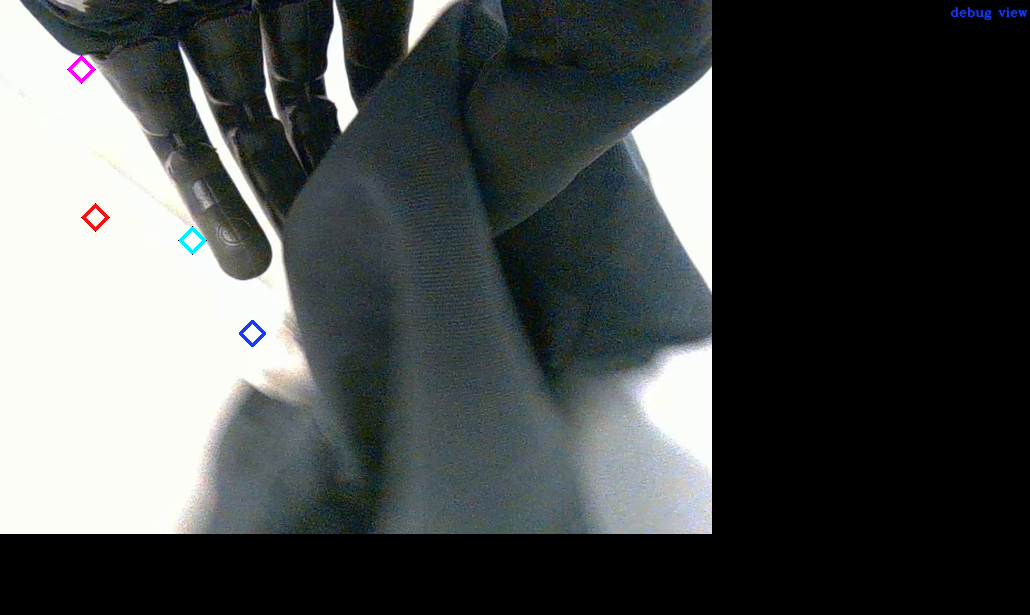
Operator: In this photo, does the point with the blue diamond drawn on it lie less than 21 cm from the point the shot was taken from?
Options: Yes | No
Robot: No
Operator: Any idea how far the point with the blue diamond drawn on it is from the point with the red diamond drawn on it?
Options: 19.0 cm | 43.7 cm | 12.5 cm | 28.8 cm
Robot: 19.0 cm
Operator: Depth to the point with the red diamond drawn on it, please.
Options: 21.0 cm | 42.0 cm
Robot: 42.0 cm
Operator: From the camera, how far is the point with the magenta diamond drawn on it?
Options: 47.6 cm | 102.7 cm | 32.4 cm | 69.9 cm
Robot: 47.6 cm
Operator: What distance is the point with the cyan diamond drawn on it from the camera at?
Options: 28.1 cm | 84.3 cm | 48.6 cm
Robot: 48.6 cm
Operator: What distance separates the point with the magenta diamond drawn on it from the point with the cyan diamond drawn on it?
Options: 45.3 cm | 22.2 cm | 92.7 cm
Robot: 22.2 cm
